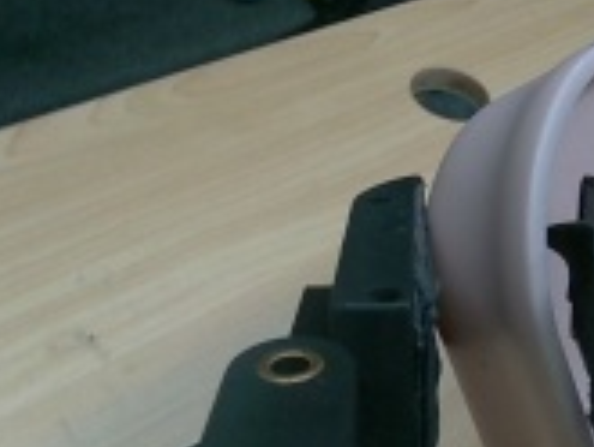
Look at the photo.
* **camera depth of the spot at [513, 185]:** 9.9 centimeters
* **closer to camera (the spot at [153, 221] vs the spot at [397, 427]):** The spot at [397, 427]
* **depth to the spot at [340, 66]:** 47.0 centimeters
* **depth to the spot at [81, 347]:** 32.9 centimeters
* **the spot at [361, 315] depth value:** 8.2 centimeters
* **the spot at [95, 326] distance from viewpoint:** 33.7 centimeters
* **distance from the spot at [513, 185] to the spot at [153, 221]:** 29.3 centimeters
